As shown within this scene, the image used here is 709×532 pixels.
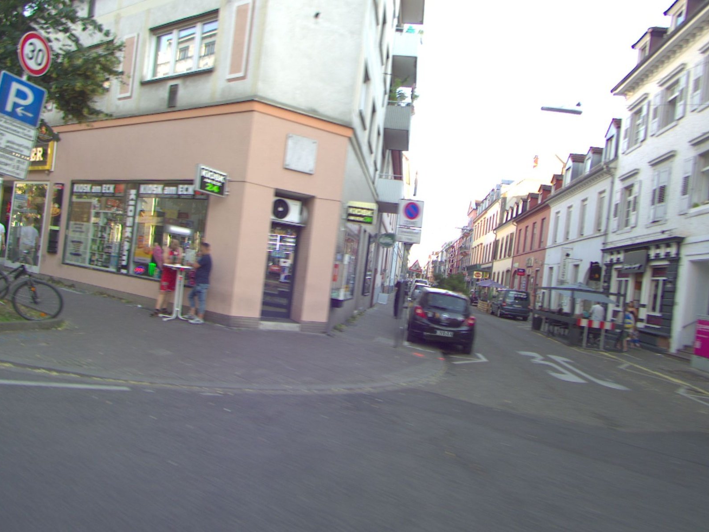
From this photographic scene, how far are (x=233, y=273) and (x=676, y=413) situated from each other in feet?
27.2

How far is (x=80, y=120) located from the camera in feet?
27.3

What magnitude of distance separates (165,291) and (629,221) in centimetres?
2159

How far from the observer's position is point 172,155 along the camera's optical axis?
401 inches

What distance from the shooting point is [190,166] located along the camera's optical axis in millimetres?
9853

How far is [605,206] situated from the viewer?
23549mm

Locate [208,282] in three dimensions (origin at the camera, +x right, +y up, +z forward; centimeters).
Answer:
(-295, -31, 882)

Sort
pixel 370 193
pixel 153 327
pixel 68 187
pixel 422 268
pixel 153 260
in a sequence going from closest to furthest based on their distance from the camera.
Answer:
pixel 153 327 < pixel 153 260 < pixel 68 187 < pixel 370 193 < pixel 422 268

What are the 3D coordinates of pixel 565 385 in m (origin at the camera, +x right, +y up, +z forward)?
(4.10, -2.23, 8.49)

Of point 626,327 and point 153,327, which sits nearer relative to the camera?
point 153,327

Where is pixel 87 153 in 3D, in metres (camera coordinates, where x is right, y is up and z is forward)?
(-7.40, 2.98, 12.10)

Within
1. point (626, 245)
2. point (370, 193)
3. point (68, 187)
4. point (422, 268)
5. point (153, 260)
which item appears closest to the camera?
point (153, 260)

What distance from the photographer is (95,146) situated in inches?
468

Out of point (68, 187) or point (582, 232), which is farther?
point (582, 232)

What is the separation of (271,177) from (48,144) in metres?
8.46

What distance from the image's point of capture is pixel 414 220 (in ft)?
32.0

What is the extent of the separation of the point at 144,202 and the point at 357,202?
555cm

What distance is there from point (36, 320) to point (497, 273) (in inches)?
1920

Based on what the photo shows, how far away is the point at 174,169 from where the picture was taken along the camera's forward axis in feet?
33.3

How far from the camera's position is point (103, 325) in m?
7.56

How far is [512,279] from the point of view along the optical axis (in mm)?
43056

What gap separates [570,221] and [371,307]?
16826 millimetres

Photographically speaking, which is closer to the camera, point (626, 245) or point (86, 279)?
point (86, 279)
